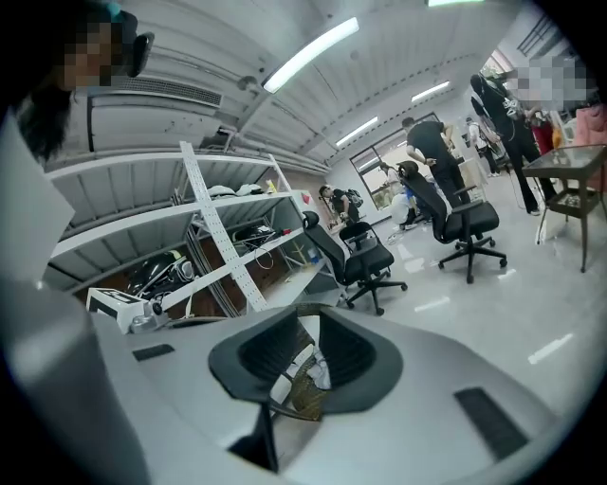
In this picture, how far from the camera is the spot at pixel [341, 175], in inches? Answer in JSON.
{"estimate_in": 184.5}
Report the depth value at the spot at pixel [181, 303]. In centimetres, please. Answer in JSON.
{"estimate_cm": 89.3}
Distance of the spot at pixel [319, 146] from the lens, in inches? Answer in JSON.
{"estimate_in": 139.0}
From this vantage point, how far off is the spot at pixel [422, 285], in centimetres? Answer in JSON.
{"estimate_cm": 111.1}
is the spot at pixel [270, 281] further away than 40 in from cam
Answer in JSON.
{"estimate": true}
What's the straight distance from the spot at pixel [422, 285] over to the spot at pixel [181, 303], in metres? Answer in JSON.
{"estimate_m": 2.155}
